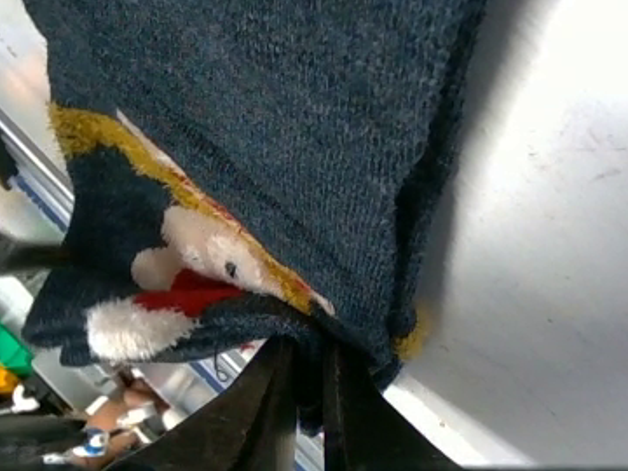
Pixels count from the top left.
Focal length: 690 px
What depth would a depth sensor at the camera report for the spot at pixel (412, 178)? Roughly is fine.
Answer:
82 millimetres
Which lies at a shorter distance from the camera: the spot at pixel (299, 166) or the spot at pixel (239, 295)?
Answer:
The spot at pixel (299, 166)
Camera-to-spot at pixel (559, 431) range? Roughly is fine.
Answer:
110 millimetres
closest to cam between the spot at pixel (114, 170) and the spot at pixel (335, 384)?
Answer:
The spot at pixel (335, 384)
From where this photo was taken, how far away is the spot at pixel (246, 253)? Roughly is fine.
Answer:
128 millimetres
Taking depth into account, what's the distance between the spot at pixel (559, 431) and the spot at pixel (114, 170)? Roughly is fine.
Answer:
103 millimetres
